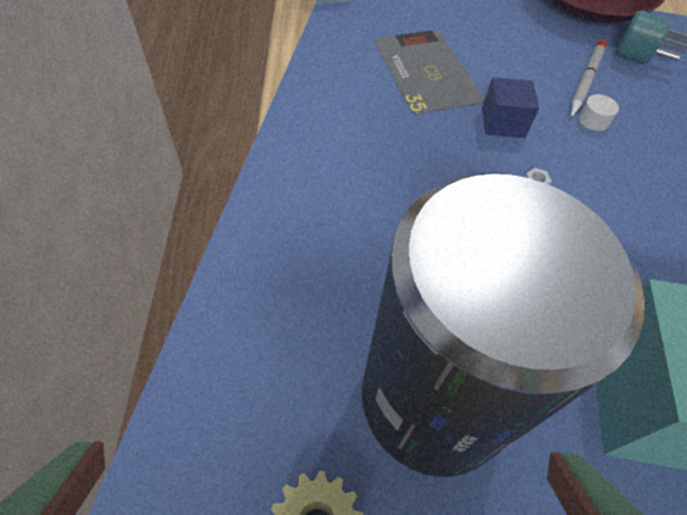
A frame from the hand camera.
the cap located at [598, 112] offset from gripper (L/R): Right 170 millimetres.
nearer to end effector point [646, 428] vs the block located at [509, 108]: Point [646, 428].
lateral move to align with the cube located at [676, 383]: Right 123 millimetres.
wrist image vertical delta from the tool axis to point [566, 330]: Up 19 millimetres.
